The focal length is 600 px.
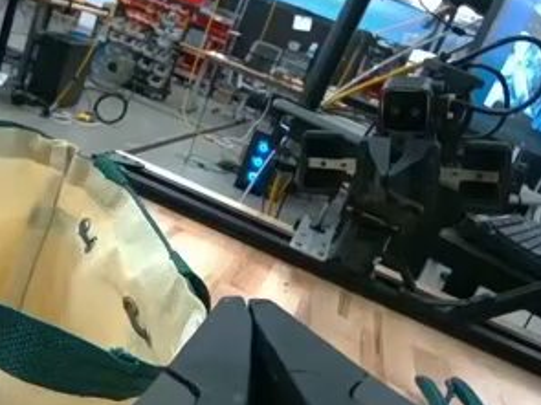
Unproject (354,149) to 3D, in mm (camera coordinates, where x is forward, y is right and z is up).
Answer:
(604, 81, 52)

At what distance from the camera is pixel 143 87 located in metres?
4.136

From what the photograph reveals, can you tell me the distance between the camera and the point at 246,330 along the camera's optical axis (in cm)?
9.0

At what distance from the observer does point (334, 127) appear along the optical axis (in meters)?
0.629

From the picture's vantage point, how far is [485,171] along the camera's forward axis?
56.9 cm

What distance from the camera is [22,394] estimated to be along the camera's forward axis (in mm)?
163

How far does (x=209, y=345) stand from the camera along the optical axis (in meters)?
0.083

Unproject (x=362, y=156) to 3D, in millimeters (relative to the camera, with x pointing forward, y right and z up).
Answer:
(577, 84, 43)

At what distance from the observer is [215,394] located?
0.224 ft

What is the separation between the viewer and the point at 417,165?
0.550 m

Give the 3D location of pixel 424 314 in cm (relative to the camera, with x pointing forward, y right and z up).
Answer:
(75.0, 18.5, -13.7)

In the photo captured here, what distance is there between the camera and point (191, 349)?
0.081 m
